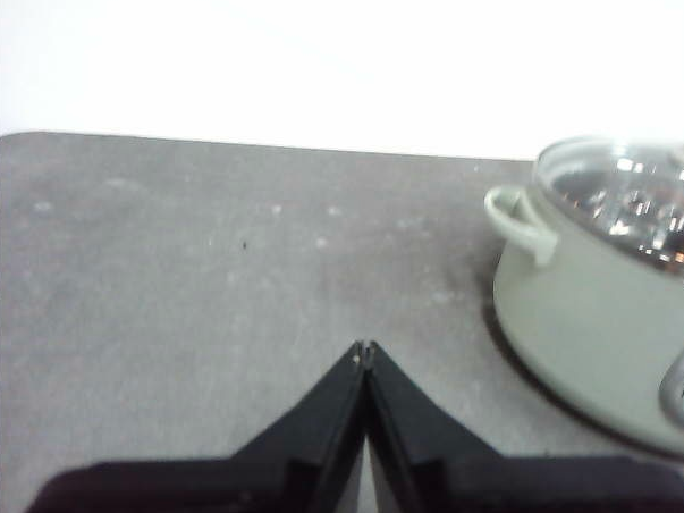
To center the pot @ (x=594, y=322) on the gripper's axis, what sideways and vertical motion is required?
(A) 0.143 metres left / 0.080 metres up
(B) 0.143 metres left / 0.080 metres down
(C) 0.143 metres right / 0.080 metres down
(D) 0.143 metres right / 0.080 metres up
C
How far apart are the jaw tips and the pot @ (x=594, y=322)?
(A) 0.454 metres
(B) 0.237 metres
B
